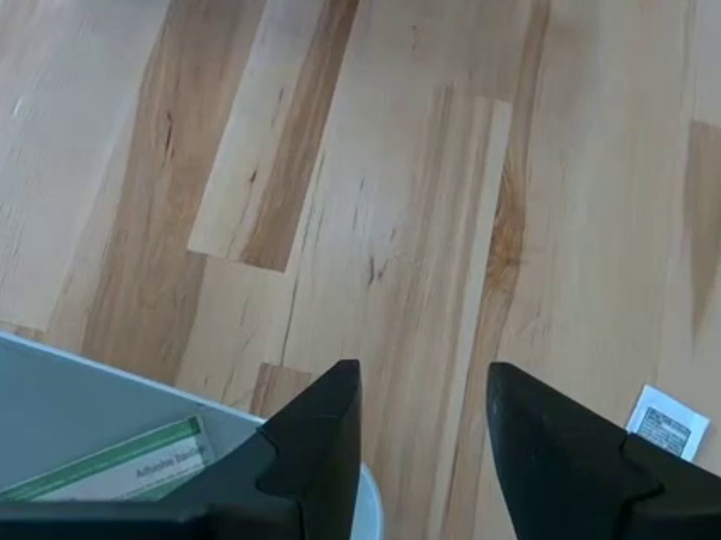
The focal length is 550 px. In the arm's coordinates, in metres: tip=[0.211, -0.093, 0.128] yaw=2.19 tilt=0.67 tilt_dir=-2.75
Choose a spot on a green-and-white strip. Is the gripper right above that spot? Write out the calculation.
Green-and-white strip: at (108, 467)
Spot straight below the gripper: (354, 433)
Offset right in the picture ≈ -0.095 m
Offset up in the picture ≈ -0.013 m
Picture right, in the arm's axes = (cos(yaw), sin(yaw)) = (cos(2.19), sin(2.19)) = (-0.580, 0.814)
Picture up, in the arm's axes = (-sin(yaw), cos(yaw)) = (-0.814, -0.580)
Move = offset right × picture right + offset up × picture up = -0.095 × (-0.580, 0.814) + (-0.013) × (-0.814, -0.580) = (0.066, -0.070) m
Target = tip + move = (0.211, -0.093) + (0.066, -0.070) = (0.277, -0.163) m
Length of the move = √(0.066² + (-0.070)²) = 0.096 m
Lined up (within 0.02 m)? 0.096 ≥ 0.02, so no
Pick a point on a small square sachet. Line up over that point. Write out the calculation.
Small square sachet: at (667, 426)
Spot straight below the gripper: (354, 433)
Offset right in the picture ≈ 0.139 m
Offset up in the picture ≈ 0.003 m
Picture right, in the arm's axes = (cos(yaw), sin(yaw)) = (cos(2.19), sin(2.19)) = (-0.580, 0.814)
Picture up, in the arm's axes = (-sin(yaw), cos(yaw)) = (-0.814, -0.580)
Move = offset right × picture right + offset up × picture up = 0.139 × (-0.580, 0.814) + 0.003 × (-0.814, -0.580) = (-0.083, 0.111) m
Target = tip + move = (0.211, -0.093) + (-0.083, 0.111) = (0.128, 0.018) m
Length of the move = √((-0.083)² + 0.111²) = 0.139 m
Lined up to begin with (within 0.02 m)? 0.139 ≥ 0.02, so no
